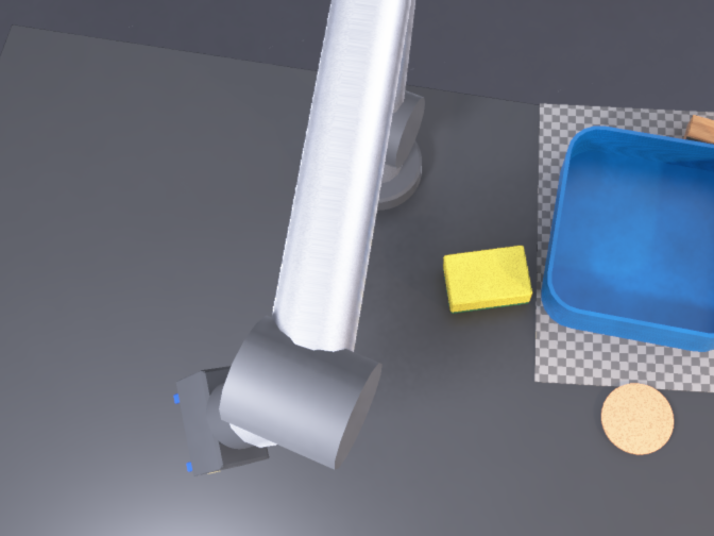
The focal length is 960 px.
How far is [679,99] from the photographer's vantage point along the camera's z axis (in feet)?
7.353

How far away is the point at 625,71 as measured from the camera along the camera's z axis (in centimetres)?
227.5

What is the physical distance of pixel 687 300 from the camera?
50.46 inches

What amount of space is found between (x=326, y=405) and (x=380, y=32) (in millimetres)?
340

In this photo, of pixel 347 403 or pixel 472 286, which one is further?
pixel 472 286

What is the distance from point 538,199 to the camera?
135.1cm

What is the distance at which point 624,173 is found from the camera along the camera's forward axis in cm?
135.1

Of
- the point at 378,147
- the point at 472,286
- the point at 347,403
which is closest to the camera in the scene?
the point at 347,403

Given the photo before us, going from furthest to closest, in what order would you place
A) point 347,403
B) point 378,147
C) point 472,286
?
point 472,286, point 378,147, point 347,403

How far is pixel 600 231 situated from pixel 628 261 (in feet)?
0.186

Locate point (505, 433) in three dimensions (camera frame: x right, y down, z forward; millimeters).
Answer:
(193, 216, 1240)

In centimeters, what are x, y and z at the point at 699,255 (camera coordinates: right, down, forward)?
(47.4, -1.7, 130.2)

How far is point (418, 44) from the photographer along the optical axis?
7.656ft

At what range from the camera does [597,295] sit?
129.2 cm

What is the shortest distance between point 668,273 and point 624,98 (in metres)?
1.060

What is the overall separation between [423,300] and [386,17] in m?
0.525

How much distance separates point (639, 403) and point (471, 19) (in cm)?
136.7

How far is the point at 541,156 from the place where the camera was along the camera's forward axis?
53.98 inches

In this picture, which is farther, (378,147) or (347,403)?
(378,147)

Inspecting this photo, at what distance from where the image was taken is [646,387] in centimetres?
124.3

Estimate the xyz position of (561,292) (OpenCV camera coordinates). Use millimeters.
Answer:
(280, 34, 1296)

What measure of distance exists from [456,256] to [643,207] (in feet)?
0.927
